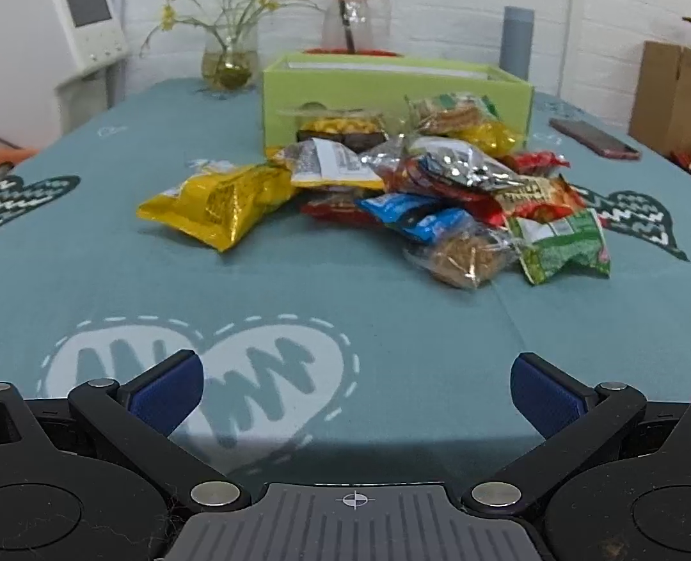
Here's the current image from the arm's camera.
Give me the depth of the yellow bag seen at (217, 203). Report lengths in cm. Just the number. 31.8
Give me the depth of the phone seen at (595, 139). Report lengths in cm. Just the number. 59.7
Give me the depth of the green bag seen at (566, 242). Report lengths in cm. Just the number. 30.3
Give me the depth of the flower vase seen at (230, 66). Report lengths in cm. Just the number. 78.1
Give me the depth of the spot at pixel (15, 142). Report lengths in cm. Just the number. 74.2
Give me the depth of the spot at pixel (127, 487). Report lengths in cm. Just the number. 6.1
